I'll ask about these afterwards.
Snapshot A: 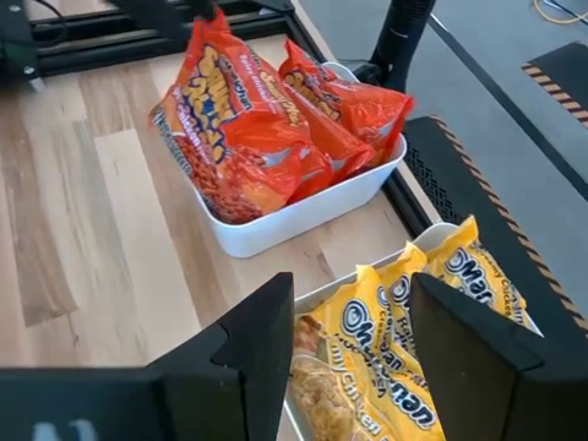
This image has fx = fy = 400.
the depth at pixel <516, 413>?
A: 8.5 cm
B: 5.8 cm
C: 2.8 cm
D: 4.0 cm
B
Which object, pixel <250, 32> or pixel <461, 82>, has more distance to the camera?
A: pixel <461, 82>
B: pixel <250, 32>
A
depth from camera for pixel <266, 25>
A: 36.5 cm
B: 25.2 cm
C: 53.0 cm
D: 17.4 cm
C
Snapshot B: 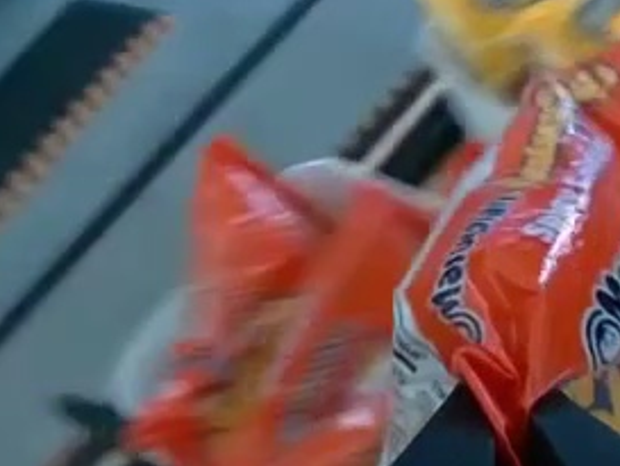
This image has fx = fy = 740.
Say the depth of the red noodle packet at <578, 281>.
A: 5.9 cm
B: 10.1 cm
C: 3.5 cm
B
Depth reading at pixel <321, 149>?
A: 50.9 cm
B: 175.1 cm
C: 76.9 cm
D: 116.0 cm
B
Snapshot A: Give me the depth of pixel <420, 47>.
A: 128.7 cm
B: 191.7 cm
B
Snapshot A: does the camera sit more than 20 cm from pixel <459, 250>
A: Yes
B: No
A
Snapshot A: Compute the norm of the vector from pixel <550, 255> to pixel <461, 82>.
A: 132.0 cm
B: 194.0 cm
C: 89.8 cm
C
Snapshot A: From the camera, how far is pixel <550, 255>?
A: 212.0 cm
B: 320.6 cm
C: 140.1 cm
C
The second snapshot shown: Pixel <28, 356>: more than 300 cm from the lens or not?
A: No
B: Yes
A
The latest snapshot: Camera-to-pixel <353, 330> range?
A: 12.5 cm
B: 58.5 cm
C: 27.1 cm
C
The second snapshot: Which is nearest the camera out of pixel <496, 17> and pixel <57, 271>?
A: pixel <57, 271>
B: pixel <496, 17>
B
